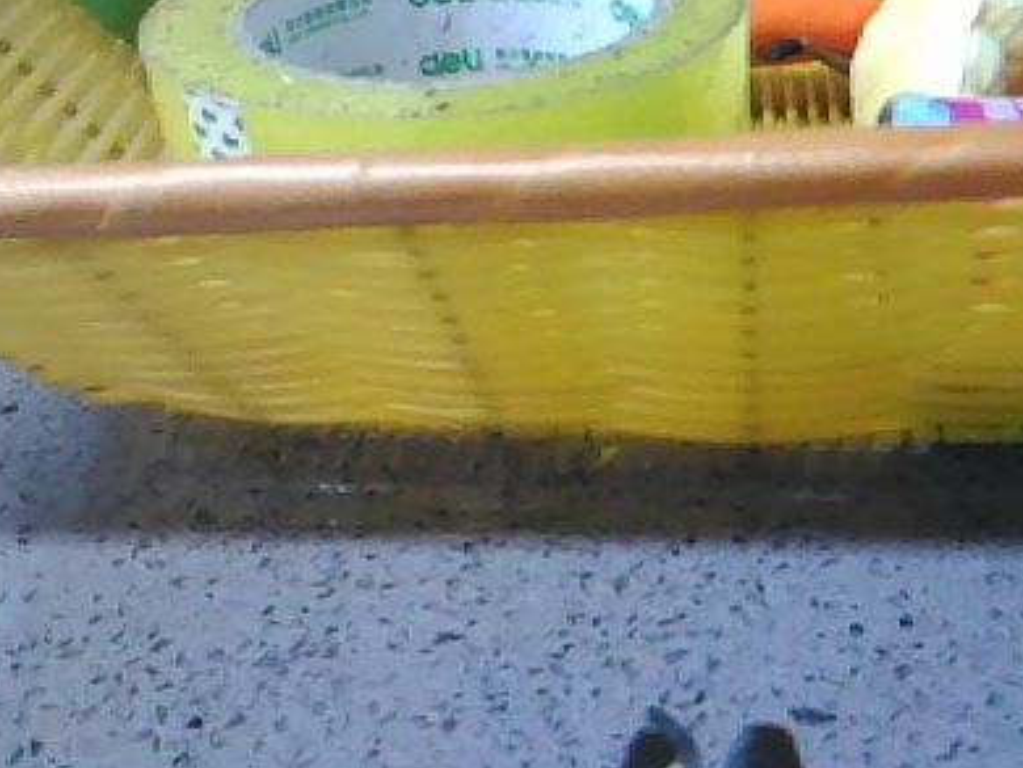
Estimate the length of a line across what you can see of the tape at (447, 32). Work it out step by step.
True size ≈ 10.7 cm
Edges: (137, 48), (750, 23)
Apparent size = √((750 - 137)² + (48 - 23)²) = 614 px
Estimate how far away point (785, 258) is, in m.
0.167
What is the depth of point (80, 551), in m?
0.209
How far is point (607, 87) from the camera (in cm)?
21.0
